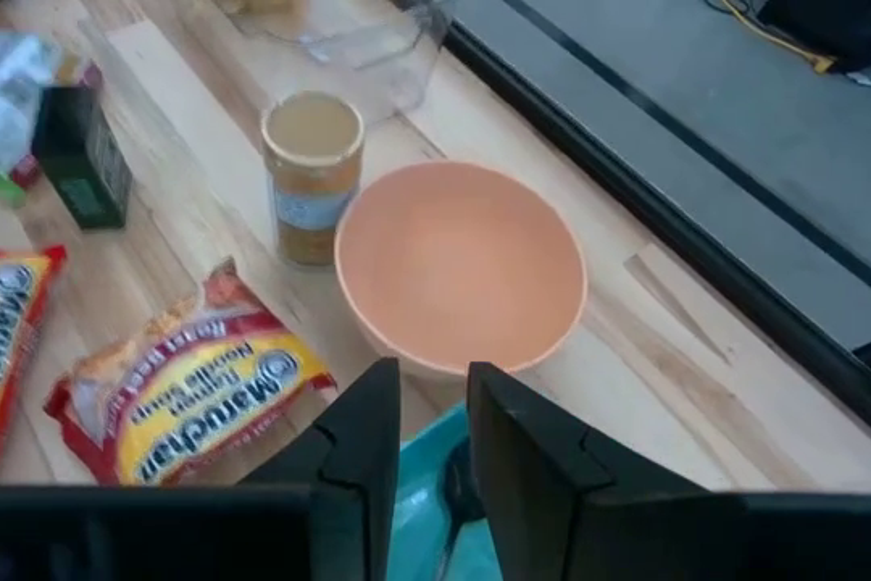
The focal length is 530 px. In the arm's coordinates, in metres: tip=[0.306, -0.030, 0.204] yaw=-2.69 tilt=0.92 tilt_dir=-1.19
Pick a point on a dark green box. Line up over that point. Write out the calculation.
Dark green box: pixel (76, 152)
Spot straight below the gripper: (366, 529)
Gap right in the image ≈ -0.182 m
Gap up in the image ≈ 0.188 m
Image right, in the arm's axes = (cos(yaw), sin(yaw)) = (cos(-2.69), sin(-2.69)) = (-0.900, -0.436)
Image up, in the arm's axes = (-sin(yaw), cos(yaw)) = (0.436, -0.900)
Move = gap right × image right + gap up × image up = -0.182 × (-0.900, -0.436) + 0.188 × (0.436, -0.900) = (0.246, -0.090) m
Target = tip + move = (0.306, -0.030) + (0.246, -0.090) = (0.552, -0.120) m
Length of the move = √(0.246² + (-0.090)²) = 0.262 m
Lined up before moving (within 0.02 m)? 0.262 ≥ 0.02, so no
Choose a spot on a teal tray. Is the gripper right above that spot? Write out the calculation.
Teal tray: pixel (421, 514)
Spot straight below the gripper: (366, 529)
Gap right in the image ≈ 0.031 m
Gap up in the image ≈ 0.007 m
Image right, in the arm's axes = (cos(yaw), sin(yaw)) = (cos(-2.69), sin(-2.69)) = (-0.900, -0.436)
Image up, in the arm's axes = (-sin(yaw), cos(yaw)) = (0.436, -0.900)
Move = gap right × image right + gap up × image up = 0.031 × (-0.900, -0.436) + 0.007 × (0.436, -0.900) = (-0.025, -0.020) m
Target = tip + move = (0.306, -0.030) + (-0.025, -0.020) = (0.281, -0.050) m
Length of the move = √((-0.025)² + (-0.020)²) = 0.032 m
Lined up (within 0.02 m)? 0.032 ≥ 0.02, so no
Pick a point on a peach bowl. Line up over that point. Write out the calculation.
Peach bowl: pixel (460, 263)
Spot straight below the gripper: (366, 529)
Gap right in the image ≈ 0.061 m
Gap up in the image ≈ 0.171 m
Image right, in the arm's axes = (cos(yaw), sin(yaw)) = (cos(-2.69), sin(-2.69)) = (-0.900, -0.436)
Image up, in the arm's axes = (-sin(yaw), cos(yaw)) = (0.436, -0.900)
Move = gap right × image right + gap up × image up = 0.061 × (-0.900, -0.436) + 0.171 × (0.436, -0.900) = (0.020, -0.180) m
Target = tip + move = (0.306, -0.030) + (0.020, -0.180) = (0.326, -0.210) m
Length of the move = √(0.020² + (-0.180)²) = 0.181 m
Lined up before moving (within 0.02 m)? 0.181 ≥ 0.02, so no
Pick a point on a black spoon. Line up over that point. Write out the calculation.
Black spoon: pixel (463, 505)
Spot straight below the gripper: (366, 529)
Gap right in the image ≈ 0.054 m
Gap up in the image ≈ 0.011 m
Image right, in the arm's axes = (cos(yaw), sin(yaw)) = (cos(-2.69), sin(-2.69)) = (-0.900, -0.436)
Image up, in the arm's axes = (-sin(yaw), cos(yaw)) = (0.436, -0.900)
Move = gap right × image right + gap up × image up = 0.054 × (-0.900, -0.436) + 0.011 × (0.436, -0.900) = (-0.044, -0.033) m
Target = tip + move = (0.306, -0.030) + (-0.044, -0.033) = (0.262, -0.063) m
Length of the move = √((-0.044)² + (-0.033)²) = 0.055 m
Lined up before moving (within 0.02 m)? 0.055 ≥ 0.02, so no
